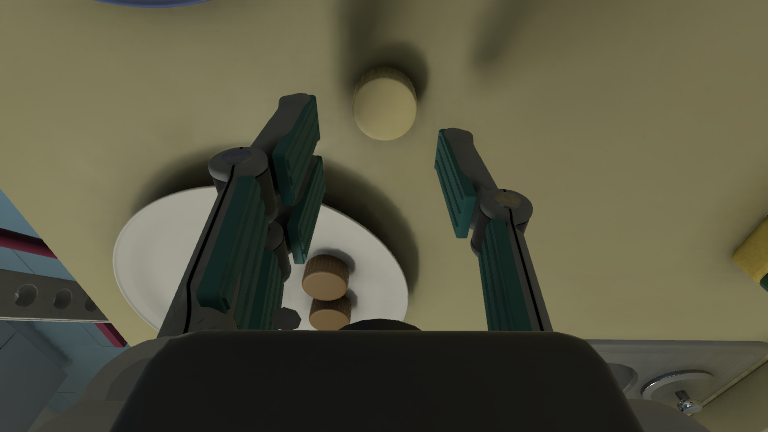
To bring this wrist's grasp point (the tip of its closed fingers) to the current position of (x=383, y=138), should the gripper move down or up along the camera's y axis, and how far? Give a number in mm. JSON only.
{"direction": "up", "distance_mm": 20}

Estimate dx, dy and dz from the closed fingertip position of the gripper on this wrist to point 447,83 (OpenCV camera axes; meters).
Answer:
(0.033, -0.047, 0.036)

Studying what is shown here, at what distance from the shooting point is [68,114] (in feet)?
0.58

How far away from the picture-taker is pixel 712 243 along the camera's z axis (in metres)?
0.24

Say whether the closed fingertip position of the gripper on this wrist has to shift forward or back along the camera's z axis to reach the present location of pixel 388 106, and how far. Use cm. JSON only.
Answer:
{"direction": "forward", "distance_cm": 2.7}

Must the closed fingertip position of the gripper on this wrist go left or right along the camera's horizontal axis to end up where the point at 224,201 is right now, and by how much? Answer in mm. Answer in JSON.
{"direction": "left", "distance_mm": 34}

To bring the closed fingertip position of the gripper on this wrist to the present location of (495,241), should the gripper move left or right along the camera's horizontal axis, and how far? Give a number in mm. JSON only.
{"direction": "right", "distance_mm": 31}

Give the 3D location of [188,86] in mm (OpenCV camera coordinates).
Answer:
(-96, -64, 169)

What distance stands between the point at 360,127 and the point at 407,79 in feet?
0.10

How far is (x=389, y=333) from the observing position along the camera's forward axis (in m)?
0.02

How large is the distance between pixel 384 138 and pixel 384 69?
0.103 ft

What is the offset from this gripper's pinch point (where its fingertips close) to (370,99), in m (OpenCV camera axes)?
(-0.004, -0.035, 0.025)

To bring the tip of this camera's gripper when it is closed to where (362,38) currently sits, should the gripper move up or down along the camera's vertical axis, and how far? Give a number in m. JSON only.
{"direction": "up", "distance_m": 0.062}

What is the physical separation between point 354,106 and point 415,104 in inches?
1.11

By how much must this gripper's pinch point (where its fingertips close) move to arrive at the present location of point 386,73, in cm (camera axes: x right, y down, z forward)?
(0.3, -4.7, 2.5)

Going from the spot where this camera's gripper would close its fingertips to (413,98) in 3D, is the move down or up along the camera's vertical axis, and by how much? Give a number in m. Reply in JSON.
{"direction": "up", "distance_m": 0.036}

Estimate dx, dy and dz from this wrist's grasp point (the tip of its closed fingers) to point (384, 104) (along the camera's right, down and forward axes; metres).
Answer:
(0.002, -0.033, 0.027)

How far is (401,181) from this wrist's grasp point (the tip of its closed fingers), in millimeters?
73

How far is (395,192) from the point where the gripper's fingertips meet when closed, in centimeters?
7.8

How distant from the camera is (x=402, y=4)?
147 mm
